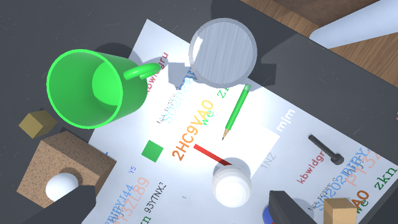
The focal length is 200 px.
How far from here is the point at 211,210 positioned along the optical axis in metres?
0.32

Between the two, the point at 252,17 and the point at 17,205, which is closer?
the point at 252,17

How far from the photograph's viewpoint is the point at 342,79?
0.27 m

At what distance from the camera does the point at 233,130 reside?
0.970 feet

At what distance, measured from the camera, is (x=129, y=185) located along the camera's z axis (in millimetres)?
325

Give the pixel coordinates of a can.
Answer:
[223,53]

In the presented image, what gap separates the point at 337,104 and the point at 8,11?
1.628 feet

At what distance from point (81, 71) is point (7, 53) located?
14.7 cm

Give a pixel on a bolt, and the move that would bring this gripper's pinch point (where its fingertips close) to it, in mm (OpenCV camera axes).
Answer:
[333, 157], offset (200, 26, 193)

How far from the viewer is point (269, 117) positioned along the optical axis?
0.946ft

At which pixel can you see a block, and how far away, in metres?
(38, 123), 0.289 metres

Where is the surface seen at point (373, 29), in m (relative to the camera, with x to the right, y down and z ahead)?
(0.454, -0.215, 0.511)

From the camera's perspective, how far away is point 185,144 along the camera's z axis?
30.5 cm

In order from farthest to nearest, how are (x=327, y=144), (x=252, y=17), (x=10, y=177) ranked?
(x=10, y=177), (x=327, y=144), (x=252, y=17)

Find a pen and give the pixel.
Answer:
[237, 109]

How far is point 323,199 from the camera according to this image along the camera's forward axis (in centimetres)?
30.4

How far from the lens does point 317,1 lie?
67.8 cm

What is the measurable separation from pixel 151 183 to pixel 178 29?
0.793 ft

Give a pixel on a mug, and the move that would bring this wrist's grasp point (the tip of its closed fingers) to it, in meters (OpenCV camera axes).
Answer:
(96, 87), offset (-0.145, -0.075, 0.207)

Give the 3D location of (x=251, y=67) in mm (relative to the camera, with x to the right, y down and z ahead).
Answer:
(40, -34, 151)

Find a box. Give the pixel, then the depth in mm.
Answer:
(64, 160), 270 mm

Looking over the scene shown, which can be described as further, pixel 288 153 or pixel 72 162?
pixel 288 153
